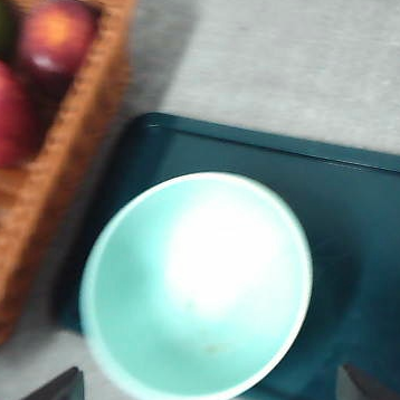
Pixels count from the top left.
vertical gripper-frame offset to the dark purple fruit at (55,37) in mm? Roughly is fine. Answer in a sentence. Seen from the wrist camera, the dark purple fruit at (55,37) sits off the gripper axis vertically, at 88 millimetres up.
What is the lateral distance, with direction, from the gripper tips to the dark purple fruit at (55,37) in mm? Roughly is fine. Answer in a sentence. For the fingers to line up with the dark purple fruit at (55,37), the hand should shift 98 millimetres to the left.
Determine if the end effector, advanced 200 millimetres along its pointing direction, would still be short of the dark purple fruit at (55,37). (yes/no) yes
